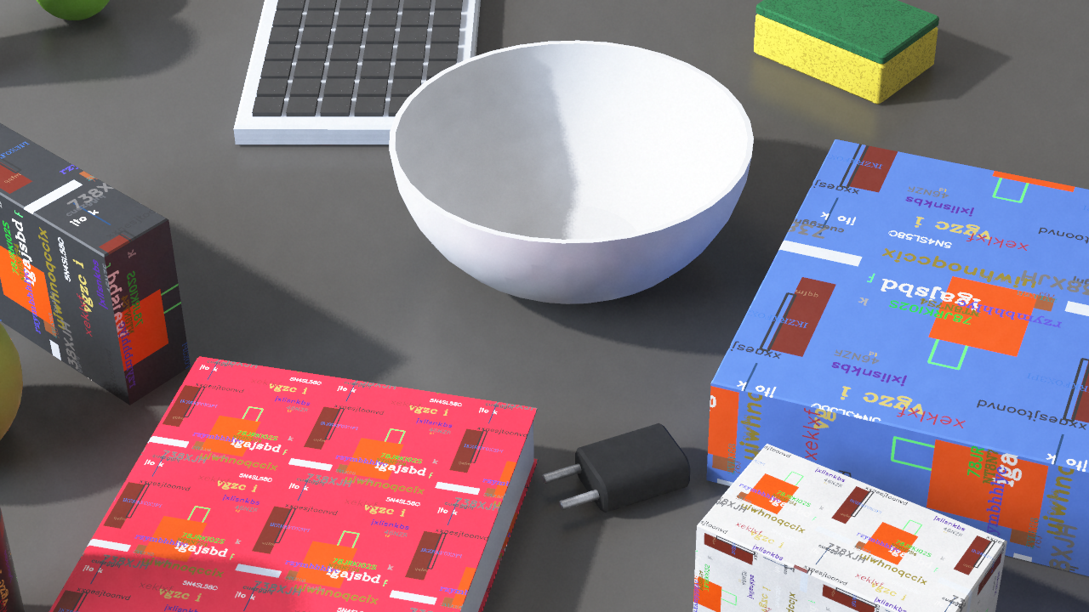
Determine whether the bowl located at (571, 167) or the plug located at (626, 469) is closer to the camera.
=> The plug.
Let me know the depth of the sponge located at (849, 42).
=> 122 centimeters.
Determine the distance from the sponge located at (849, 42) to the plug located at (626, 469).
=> 37 centimeters.
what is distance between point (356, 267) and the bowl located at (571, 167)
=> 13 centimeters.
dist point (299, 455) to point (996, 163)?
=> 45 centimeters.
